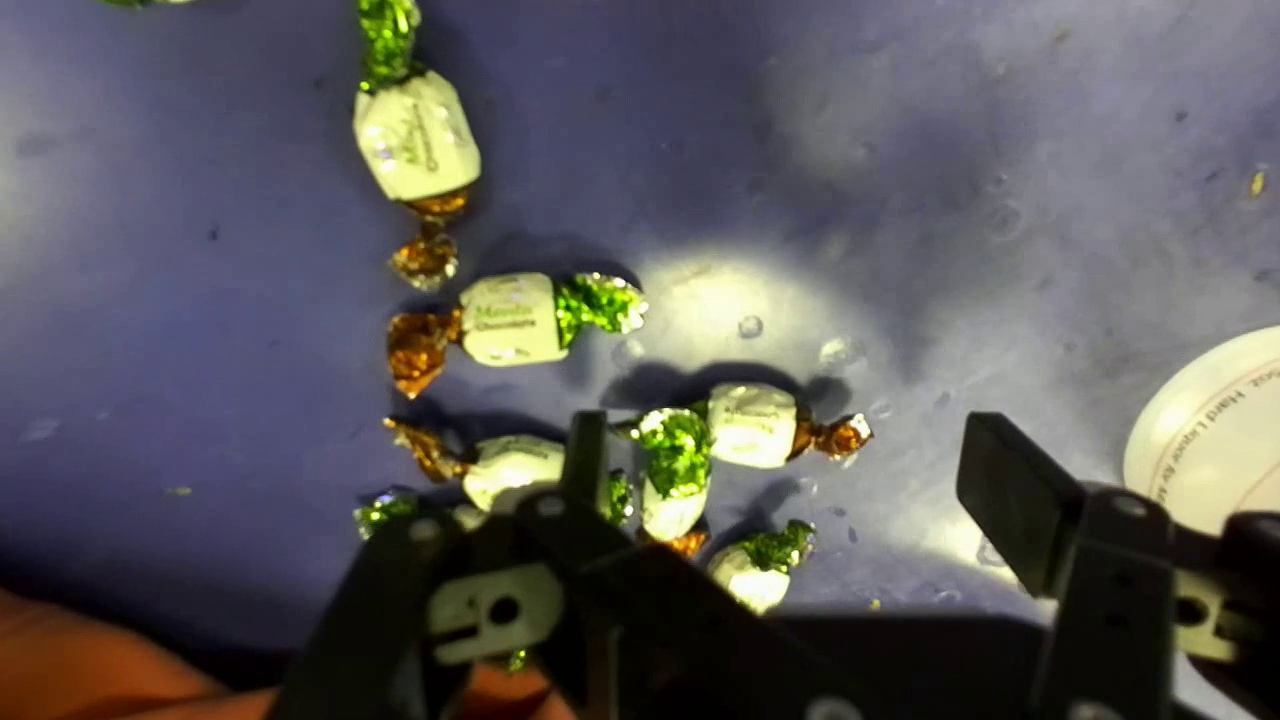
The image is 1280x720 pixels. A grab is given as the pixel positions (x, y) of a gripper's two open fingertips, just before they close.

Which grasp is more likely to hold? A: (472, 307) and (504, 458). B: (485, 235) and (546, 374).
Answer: B

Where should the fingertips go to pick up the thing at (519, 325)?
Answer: [[480, 221], [539, 387]]

